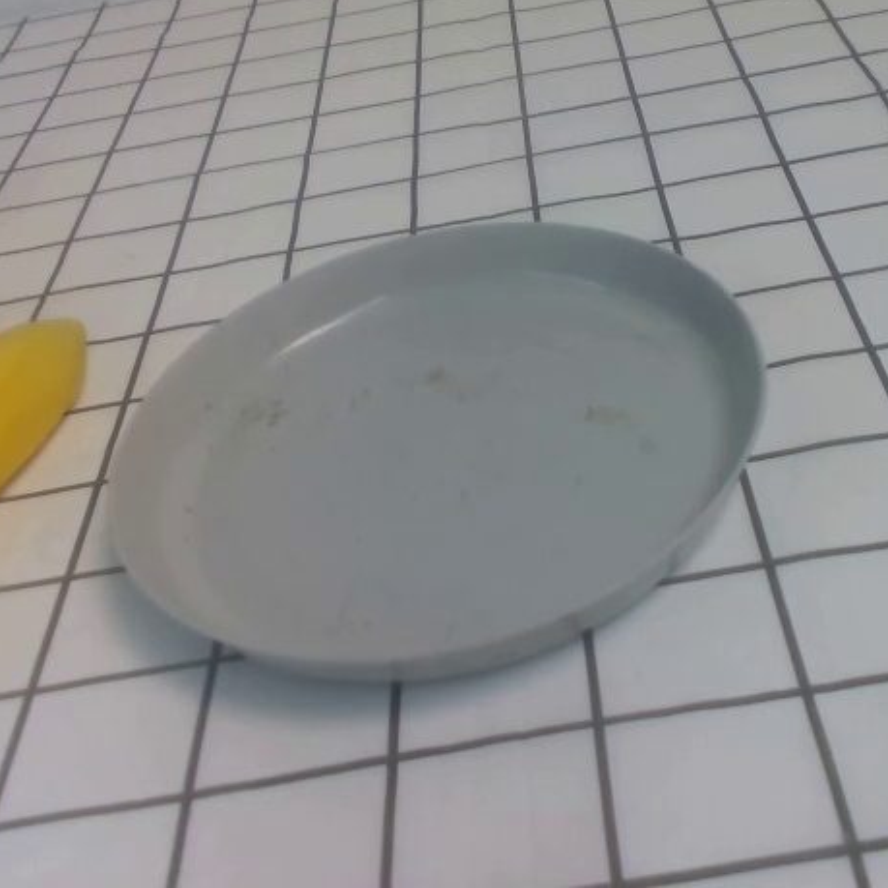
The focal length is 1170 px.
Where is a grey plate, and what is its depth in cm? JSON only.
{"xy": [434, 445], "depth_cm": 35.4}
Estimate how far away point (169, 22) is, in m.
0.68
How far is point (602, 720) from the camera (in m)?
0.27
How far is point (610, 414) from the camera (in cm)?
35.3
